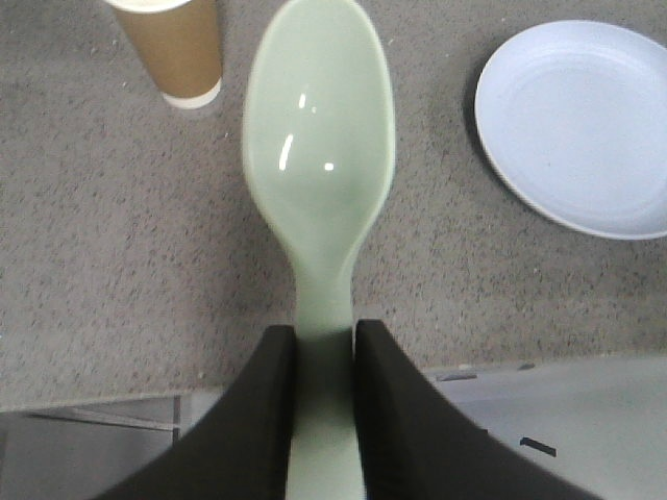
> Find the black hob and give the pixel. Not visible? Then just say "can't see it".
can't see it
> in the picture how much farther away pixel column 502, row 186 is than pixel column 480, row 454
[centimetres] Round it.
That's about 38cm.
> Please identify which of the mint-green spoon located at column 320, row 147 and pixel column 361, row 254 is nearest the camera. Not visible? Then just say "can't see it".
The mint-green spoon located at column 320, row 147, it seems.
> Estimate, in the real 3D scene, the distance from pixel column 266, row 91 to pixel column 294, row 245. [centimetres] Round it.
Best guess: 6cm.
